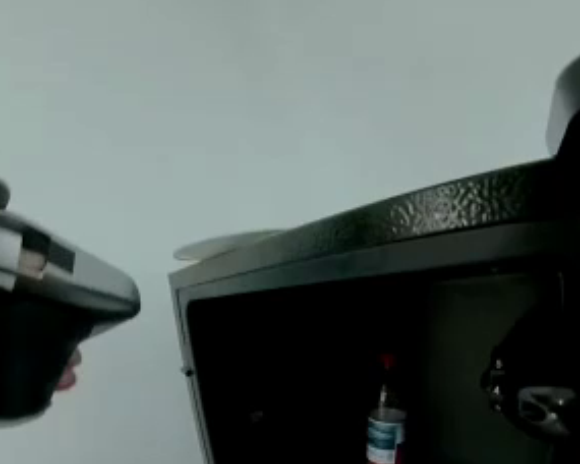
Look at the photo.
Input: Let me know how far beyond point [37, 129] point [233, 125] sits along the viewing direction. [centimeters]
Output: 28.8
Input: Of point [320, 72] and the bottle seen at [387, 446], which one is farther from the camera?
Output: point [320, 72]
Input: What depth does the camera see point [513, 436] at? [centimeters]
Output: 29.6
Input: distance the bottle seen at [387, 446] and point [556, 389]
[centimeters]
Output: 36.3
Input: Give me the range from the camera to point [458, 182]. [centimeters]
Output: 11.6
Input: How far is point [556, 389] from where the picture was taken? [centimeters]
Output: 10.6
